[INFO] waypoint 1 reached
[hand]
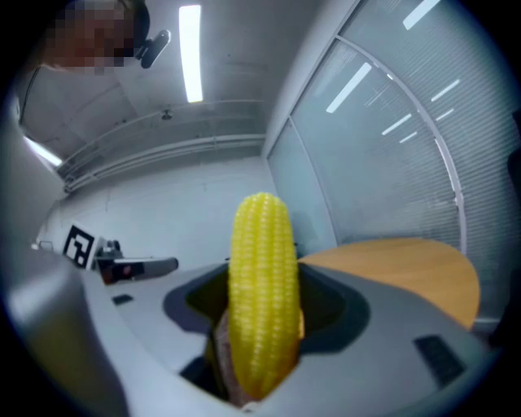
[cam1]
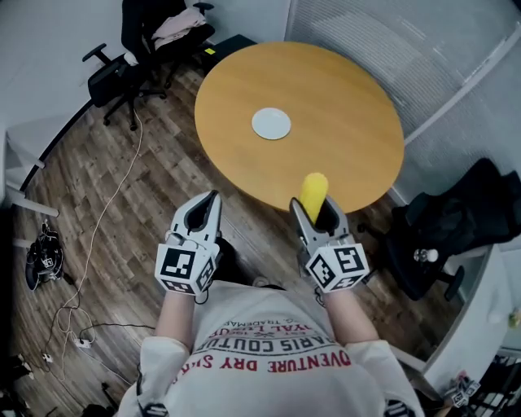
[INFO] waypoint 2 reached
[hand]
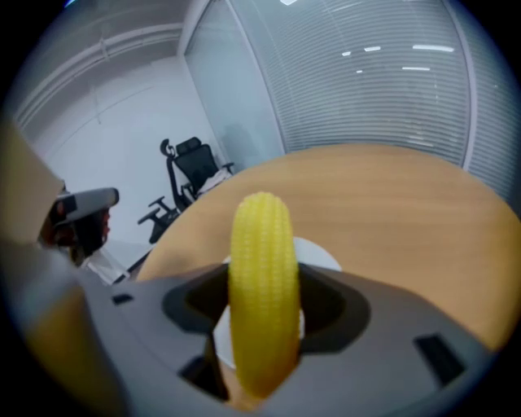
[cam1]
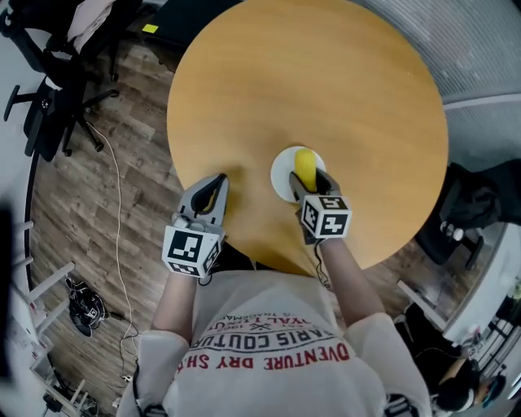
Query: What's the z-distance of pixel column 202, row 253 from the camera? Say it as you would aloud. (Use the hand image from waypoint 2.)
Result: Nineteen centimetres
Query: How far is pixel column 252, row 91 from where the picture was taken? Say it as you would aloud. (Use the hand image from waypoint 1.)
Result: One hundred ninety-seven centimetres
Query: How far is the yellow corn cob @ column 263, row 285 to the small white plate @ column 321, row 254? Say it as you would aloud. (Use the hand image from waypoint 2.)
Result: Nine centimetres
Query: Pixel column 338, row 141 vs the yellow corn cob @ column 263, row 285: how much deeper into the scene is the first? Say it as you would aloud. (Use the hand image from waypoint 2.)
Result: Fifty centimetres
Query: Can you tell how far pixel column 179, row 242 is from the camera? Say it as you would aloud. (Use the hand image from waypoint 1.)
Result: Two hundred three centimetres
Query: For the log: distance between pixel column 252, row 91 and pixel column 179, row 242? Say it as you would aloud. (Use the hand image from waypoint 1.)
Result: Three hundred thirty-four centimetres
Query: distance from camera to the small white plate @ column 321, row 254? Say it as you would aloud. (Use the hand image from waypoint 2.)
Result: Thirteen centimetres
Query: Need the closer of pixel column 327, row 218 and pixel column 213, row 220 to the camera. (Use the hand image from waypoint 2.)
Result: Pixel column 327, row 218
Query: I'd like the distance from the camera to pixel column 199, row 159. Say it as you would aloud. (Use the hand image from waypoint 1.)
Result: Two hundred forty-eight centimetres
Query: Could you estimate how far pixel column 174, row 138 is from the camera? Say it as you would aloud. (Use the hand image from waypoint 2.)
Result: One hundred thirty-eight centimetres
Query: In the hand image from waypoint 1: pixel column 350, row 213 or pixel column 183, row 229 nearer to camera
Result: Pixel column 350, row 213
